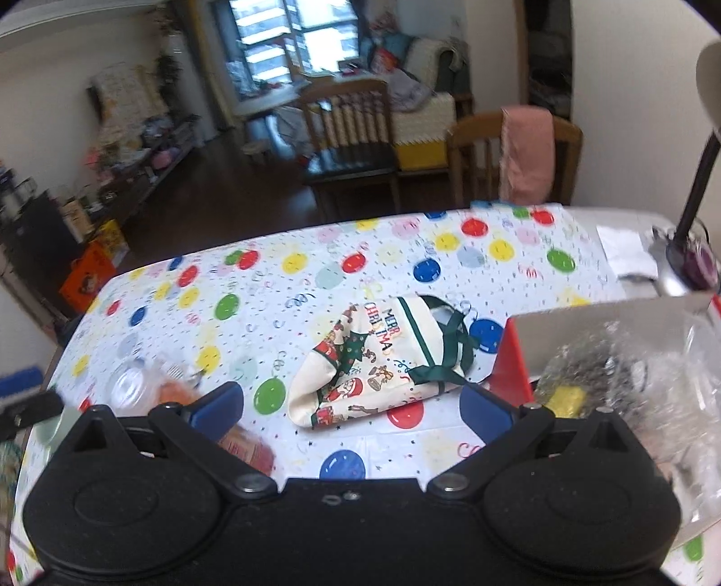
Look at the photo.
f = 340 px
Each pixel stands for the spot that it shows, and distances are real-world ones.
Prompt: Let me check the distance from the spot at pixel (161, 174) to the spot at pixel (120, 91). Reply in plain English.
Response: About 1.13 metres apart.

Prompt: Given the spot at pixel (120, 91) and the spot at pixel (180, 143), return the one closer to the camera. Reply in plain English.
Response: The nearer one is the spot at pixel (120, 91).

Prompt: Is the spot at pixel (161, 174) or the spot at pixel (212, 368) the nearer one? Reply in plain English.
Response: The spot at pixel (212, 368), it seems.

